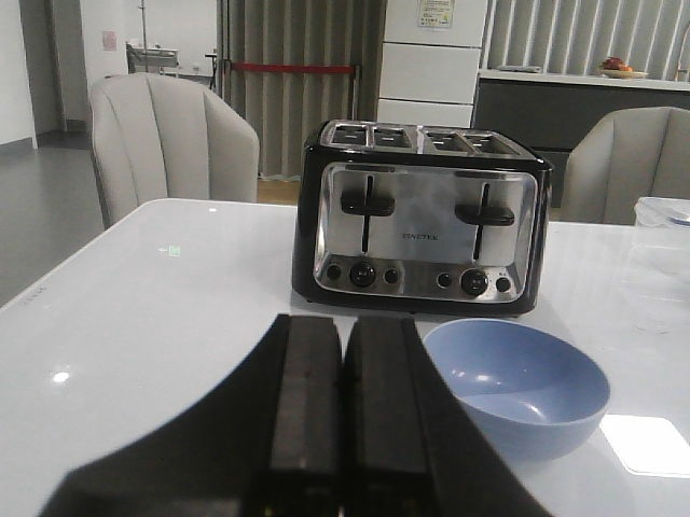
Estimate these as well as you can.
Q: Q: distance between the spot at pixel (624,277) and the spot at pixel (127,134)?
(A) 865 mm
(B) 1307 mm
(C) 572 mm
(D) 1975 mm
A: (B) 1307 mm
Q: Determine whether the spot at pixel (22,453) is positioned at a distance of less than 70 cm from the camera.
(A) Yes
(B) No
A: (A) Yes
